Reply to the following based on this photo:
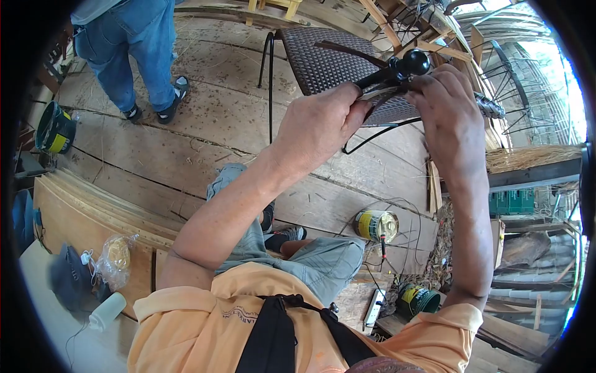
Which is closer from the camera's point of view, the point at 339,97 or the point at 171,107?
the point at 339,97

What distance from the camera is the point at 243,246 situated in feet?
1.564

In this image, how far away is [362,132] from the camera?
3.636 ft

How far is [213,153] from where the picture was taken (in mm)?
818

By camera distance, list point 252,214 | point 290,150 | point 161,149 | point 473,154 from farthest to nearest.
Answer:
point 161,149, point 252,214, point 290,150, point 473,154

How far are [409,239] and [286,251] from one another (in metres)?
0.974

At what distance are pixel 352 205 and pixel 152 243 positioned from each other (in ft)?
3.245

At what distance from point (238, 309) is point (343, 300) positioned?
59.7cm

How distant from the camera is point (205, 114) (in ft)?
2.616

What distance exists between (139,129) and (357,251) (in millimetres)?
1147

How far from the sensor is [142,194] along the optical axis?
0.705m

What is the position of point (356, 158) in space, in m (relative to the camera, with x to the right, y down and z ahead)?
(0.308, -0.198, 1.067)

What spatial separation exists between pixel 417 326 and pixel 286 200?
786 mm

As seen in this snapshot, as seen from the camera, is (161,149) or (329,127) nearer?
(329,127)

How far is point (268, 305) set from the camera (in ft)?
0.791

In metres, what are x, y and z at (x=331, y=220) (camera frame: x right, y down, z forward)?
(0.146, 0.149, 1.000)

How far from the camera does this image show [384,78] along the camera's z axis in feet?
0.510

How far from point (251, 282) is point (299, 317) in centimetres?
13.1

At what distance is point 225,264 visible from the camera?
41.2cm

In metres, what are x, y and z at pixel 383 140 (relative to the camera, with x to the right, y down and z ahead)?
(0.520, -0.338, 1.144)

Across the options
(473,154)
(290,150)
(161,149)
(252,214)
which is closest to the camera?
(473,154)

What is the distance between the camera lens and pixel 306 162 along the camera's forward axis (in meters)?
0.195

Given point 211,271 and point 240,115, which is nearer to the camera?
point 211,271
